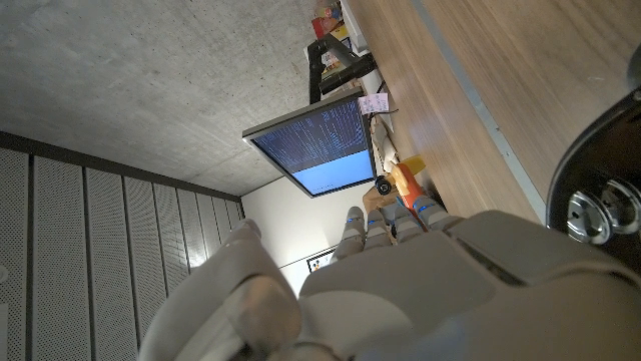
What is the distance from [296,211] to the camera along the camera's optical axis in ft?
7.87

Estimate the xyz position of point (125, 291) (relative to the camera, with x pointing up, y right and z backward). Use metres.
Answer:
(-0.525, -1.124, -1.274)

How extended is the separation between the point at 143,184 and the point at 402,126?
1.84m

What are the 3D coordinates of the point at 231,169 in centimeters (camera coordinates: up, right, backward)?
(18.2, -82.0, -202.8)

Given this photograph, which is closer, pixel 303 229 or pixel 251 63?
pixel 251 63

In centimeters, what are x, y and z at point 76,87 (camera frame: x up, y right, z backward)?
(45.4, -116.5, -105.6)

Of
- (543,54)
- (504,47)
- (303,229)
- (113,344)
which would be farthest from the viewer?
(303,229)

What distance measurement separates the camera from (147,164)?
1658 millimetres

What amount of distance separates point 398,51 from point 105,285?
168.6 cm

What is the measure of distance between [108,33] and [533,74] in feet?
4.50

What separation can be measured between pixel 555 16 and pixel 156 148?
1910 millimetres

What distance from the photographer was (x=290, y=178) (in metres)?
0.92

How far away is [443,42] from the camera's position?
10.24 inches

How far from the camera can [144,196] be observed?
63.12 inches

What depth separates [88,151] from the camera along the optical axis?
54.93 inches

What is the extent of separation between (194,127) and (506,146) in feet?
5.38

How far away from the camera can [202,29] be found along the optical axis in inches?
38.67

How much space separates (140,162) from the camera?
5.311 feet

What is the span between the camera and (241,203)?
103.21 inches

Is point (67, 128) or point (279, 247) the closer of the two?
point (67, 128)

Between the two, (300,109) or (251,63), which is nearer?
(300,109)

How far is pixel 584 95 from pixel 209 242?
2.22m

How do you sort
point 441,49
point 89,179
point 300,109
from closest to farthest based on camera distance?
point 441,49
point 300,109
point 89,179
